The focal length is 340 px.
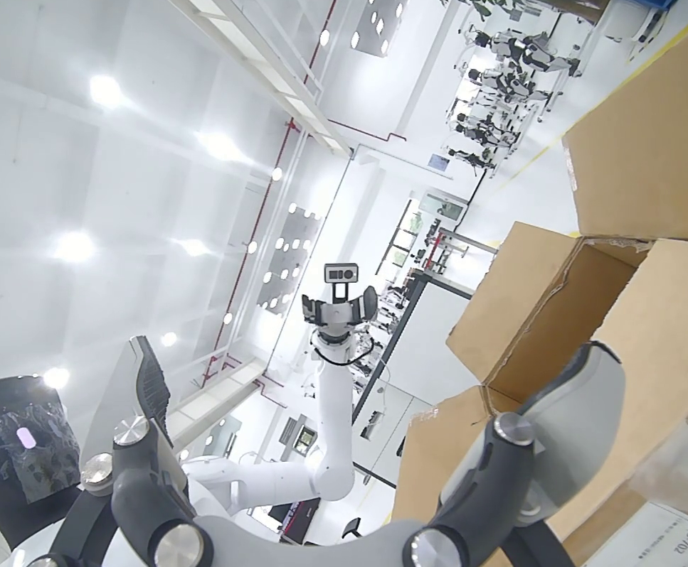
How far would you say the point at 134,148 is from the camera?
3560mm

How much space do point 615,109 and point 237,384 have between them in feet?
20.61

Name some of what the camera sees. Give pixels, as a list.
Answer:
- white barcoded shipping label (681, 561)

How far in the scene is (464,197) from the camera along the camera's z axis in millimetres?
5492

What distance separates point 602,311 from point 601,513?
311mm

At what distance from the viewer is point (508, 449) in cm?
7.1

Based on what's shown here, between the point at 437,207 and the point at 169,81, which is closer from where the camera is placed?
the point at 169,81

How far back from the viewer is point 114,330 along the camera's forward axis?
4061 millimetres

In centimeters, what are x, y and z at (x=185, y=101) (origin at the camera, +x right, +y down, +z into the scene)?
(-184.0, -209.2, 391.4)

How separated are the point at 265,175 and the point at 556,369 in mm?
5706

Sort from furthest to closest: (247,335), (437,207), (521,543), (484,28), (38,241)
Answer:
1. (247,335)
2. (437,207)
3. (484,28)
4. (38,241)
5. (521,543)

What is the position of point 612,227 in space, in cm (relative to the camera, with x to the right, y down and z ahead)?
(25.5, -5.1, 34.6)

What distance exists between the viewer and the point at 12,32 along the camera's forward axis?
7.655ft

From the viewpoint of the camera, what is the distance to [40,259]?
3.08 metres

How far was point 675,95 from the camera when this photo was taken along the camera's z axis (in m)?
0.20

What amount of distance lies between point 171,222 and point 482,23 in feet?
15.45

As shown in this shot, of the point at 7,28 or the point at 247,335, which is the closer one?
the point at 7,28

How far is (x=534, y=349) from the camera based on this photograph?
0.46 meters
